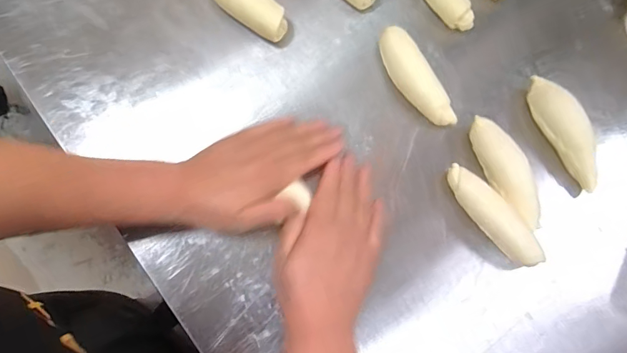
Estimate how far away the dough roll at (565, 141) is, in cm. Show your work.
Edge pixels: (530, 76), (597, 180)
True size: about 12.1 cm
Apparent size = sqrt((597 - 530)^2 + (180 - 76)^2) = 124 px
Focal length: about 430 px
Distance = focal length * true size / apparent size = 430 * 12.1 / 124 = 42.0 cm
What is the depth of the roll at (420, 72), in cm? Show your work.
Edge pixels: (385, 28), (447, 125)
True size: about 11.3 cm
Apparent size = sqrt((447 - 385)^2 + (125 - 28)^2) = 115 px
Distance = focal length * true size / apparent size = 430 * 11.3 / 115 = 42.3 cm
